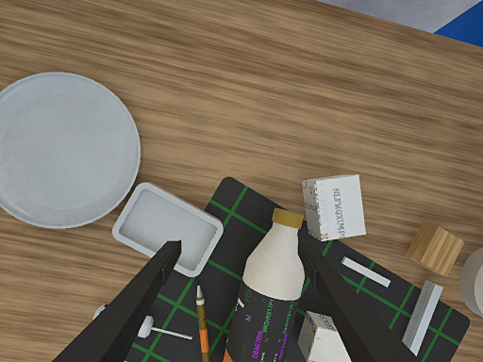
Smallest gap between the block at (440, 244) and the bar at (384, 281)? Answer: 0.035 m
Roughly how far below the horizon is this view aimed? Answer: 84°
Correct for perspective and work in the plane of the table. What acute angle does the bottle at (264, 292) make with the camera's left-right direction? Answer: 76°
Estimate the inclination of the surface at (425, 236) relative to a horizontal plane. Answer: 90°
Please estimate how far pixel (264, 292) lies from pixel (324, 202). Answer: 0.104 m
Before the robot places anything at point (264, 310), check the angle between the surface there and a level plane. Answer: 18°
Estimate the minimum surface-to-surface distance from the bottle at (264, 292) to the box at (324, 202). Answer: 0.013 m
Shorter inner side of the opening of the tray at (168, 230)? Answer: 0.053 m
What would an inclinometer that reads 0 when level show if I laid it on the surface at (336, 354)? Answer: 0°
